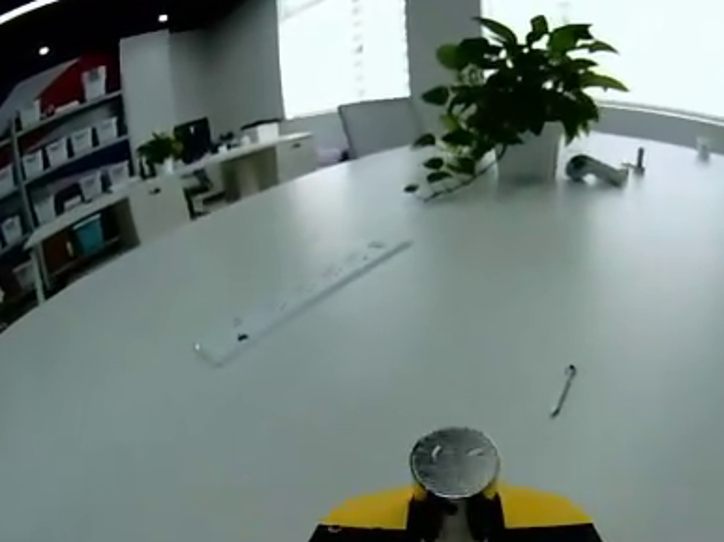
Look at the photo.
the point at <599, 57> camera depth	1805 mm
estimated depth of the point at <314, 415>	261 mm
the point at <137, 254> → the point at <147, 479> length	637 mm
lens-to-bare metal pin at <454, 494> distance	70 mm
